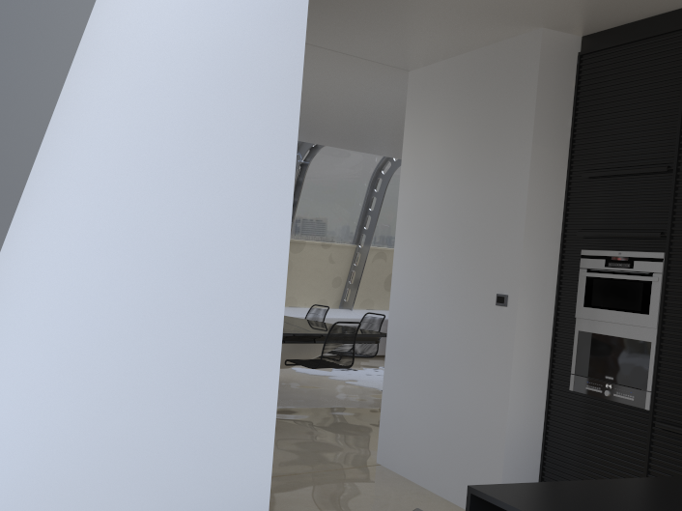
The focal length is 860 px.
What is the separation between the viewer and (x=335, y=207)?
12816 millimetres

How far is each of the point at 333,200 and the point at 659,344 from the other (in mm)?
8583

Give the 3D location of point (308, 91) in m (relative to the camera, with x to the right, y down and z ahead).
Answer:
(-0.28, -1.40, 7.38)

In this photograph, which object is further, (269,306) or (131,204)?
(269,306)

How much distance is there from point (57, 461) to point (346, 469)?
383 cm

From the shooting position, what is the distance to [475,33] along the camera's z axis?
5.25 metres

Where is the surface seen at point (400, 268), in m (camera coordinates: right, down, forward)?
(0.43, 0.09, 6.27)

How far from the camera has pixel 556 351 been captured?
512 cm

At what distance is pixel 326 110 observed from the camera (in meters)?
8.27

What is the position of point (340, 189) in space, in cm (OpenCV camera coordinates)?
(-1, -97, 1277)

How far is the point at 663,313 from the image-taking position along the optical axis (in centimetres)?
444

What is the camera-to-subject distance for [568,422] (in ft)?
16.3

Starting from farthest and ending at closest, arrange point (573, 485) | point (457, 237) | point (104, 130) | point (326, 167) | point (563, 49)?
point (326, 167) → point (457, 237) → point (563, 49) → point (573, 485) → point (104, 130)

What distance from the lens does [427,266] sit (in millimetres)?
5943

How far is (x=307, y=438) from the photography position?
702 cm

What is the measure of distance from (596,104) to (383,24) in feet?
4.33

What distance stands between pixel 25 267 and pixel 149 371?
1.56 ft

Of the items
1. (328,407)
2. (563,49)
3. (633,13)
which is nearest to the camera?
(633,13)

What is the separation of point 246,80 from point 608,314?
287 cm

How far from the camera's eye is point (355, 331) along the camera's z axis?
8208mm

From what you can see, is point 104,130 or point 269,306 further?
point 269,306

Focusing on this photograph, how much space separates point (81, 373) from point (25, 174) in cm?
176

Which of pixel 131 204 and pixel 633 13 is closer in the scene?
pixel 131 204
